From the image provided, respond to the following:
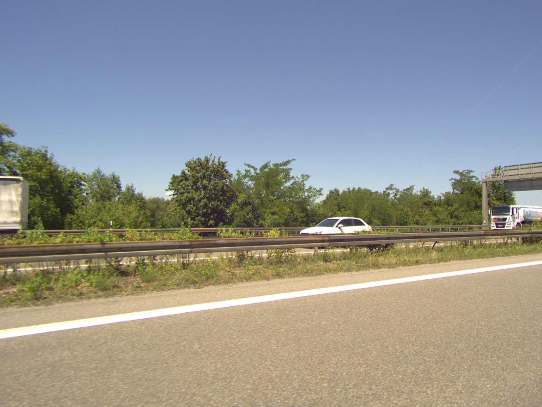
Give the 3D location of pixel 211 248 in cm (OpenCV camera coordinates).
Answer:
(-140, 101, 780)

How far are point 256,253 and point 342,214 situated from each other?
3211cm

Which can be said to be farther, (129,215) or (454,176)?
(454,176)

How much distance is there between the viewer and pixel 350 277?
716 cm

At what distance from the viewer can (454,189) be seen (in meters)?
58.1

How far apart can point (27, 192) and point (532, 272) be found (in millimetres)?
20406

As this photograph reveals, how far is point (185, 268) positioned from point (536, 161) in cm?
5291

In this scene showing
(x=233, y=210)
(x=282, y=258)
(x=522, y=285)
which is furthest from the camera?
(x=233, y=210)

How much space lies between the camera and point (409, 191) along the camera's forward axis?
4856 cm

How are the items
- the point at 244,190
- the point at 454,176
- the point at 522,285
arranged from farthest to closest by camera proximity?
the point at 454,176 > the point at 244,190 > the point at 522,285

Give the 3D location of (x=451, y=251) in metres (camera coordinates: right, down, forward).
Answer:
(6.11, 1.56, 11.26)

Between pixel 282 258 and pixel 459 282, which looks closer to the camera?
pixel 459 282

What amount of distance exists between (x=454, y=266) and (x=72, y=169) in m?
31.6

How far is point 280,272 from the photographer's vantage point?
753cm

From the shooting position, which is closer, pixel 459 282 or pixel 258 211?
pixel 459 282

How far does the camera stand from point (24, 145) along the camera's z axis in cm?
2629

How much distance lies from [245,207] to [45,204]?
1616 centimetres

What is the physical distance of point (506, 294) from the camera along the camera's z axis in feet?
19.3

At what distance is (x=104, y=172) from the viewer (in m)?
30.2

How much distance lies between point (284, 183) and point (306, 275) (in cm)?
2618

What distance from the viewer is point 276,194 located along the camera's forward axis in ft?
117

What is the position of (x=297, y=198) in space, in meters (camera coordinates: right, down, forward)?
(2.75, -0.52, 34.42)

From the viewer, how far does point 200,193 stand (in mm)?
31019
